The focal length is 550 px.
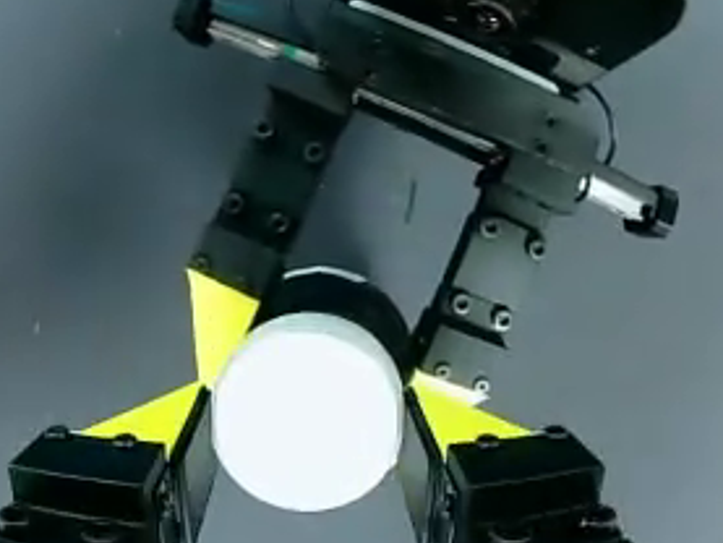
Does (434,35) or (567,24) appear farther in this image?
(434,35)

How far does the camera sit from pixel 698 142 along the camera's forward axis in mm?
318

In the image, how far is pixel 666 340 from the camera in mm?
309

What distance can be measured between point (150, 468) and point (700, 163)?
0.37 m

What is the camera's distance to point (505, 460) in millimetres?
85

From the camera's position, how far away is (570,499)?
0.08 m

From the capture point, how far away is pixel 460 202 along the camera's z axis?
0.31 metres

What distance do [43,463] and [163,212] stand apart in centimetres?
24.7

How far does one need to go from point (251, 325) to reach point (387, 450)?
0.06 m

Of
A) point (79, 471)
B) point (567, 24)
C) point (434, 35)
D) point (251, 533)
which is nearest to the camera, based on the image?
point (79, 471)

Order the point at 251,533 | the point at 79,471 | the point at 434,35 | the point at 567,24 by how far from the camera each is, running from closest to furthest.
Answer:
the point at 79,471 < the point at 567,24 < the point at 434,35 < the point at 251,533

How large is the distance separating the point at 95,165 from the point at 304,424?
271 mm

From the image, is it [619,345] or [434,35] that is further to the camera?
[619,345]

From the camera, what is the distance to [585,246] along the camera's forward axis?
311 millimetres

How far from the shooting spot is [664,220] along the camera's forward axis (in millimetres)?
139

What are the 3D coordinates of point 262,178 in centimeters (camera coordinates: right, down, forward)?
(-2.5, -2.3, 13.5)

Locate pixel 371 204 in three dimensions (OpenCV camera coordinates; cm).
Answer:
(0.6, -3.7, 30.9)

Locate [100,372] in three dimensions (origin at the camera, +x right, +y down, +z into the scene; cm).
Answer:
(-15.2, 6.3, 29.7)

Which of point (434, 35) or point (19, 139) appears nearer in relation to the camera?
point (434, 35)

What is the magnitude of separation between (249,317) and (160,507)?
0.216 feet

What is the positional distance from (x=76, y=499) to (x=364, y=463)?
0.170ft

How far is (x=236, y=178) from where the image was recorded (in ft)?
0.44

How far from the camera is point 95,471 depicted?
0.249ft
